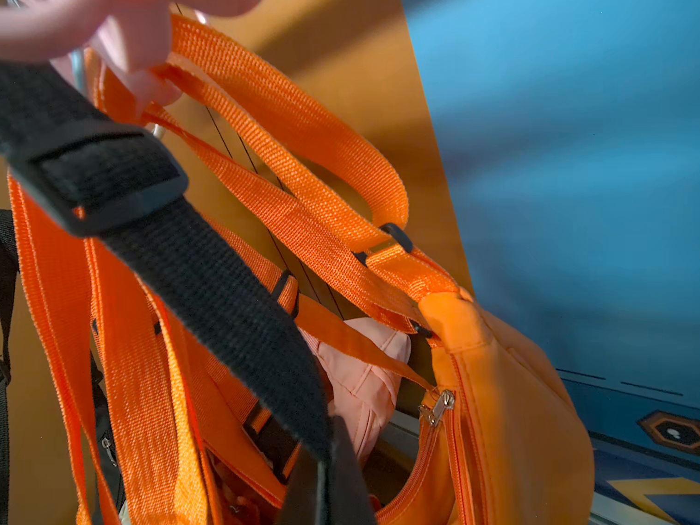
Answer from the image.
Which is more close to camera, the spot at (401, 255) or the spot at (681, 387)?
1: the spot at (401, 255) 2: the spot at (681, 387)
1
I'm trying to figure out if the spot at (614, 504) or the spot at (356, 412) is closer to the camera. Which?
1: the spot at (356, 412) 2: the spot at (614, 504)
1
Check whether the spot at (593, 22) lies at a greater depth than the spot at (406, 21).
1: Yes 2: No
2
What distance separates the spot at (508, 187) from the camera?
1: 70.8 cm 2: 34.9 cm 3: 49.7 cm 4: 24.5 cm
4
How far apart are the spot at (614, 504) and the spot at (356, 412) in real space, point to point?
1: 29.8 cm 2: 65.4 cm
1
